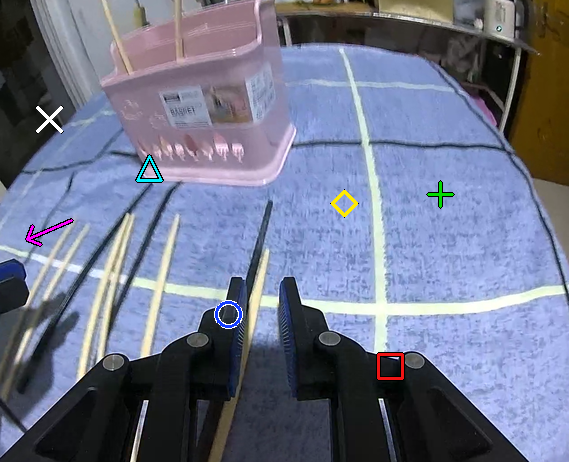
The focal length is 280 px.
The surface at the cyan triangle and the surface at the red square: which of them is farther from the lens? the surface at the cyan triangle
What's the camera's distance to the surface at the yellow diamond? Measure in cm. 20 cm
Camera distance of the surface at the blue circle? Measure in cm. 9 cm
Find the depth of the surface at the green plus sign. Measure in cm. 19 cm
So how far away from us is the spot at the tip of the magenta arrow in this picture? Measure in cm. 22 cm
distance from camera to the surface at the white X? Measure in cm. 218 cm
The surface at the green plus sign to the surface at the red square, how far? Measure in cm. 16 cm
